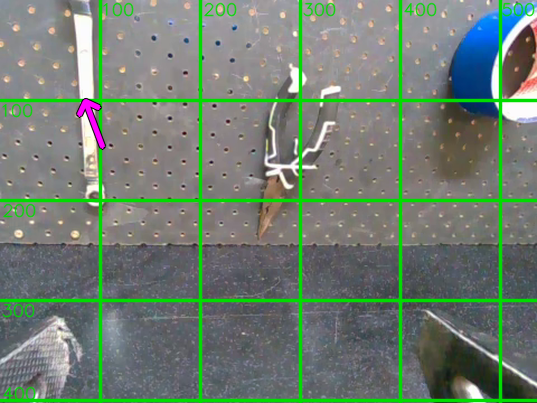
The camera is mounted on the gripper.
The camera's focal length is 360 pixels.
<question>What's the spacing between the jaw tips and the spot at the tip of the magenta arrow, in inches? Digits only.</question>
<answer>10.6</answer>
